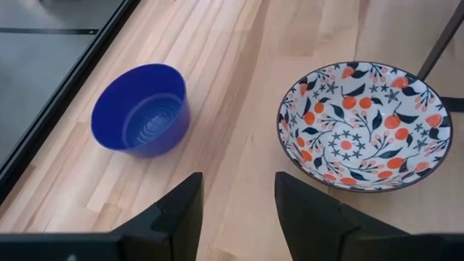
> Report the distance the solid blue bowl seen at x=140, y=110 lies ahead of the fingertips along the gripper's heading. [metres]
0.235 metres.
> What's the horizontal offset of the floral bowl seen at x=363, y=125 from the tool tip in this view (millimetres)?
127 millimetres to the right.
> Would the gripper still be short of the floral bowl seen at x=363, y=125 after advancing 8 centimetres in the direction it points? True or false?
True.
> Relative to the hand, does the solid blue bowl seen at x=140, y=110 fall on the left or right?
Left.
